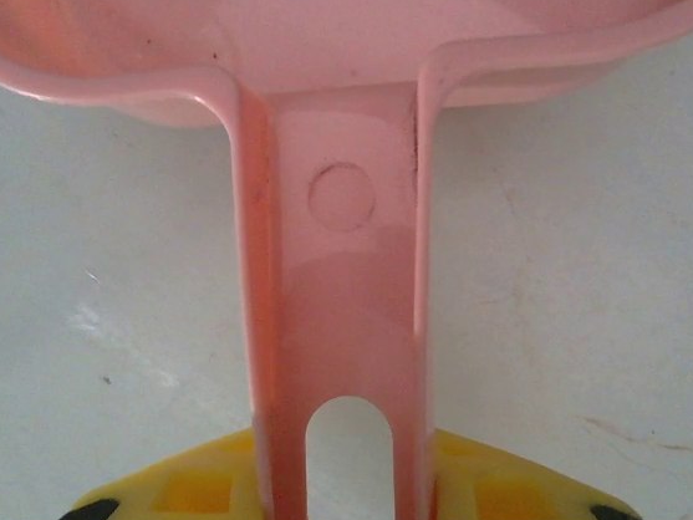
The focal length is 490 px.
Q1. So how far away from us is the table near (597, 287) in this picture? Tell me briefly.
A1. The depth of the table near (597, 287) is 5.0 in.

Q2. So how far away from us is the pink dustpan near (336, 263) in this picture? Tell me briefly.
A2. The depth of the pink dustpan near (336, 263) is 2.8 in.

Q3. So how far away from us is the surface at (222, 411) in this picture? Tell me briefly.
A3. The depth of the surface at (222, 411) is 5.3 in.

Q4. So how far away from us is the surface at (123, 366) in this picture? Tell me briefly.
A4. The depth of the surface at (123, 366) is 5.4 in.

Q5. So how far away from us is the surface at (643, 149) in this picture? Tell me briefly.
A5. The depth of the surface at (643, 149) is 4.9 in.

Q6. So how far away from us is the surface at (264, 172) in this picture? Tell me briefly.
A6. The depth of the surface at (264, 172) is 2.8 in.

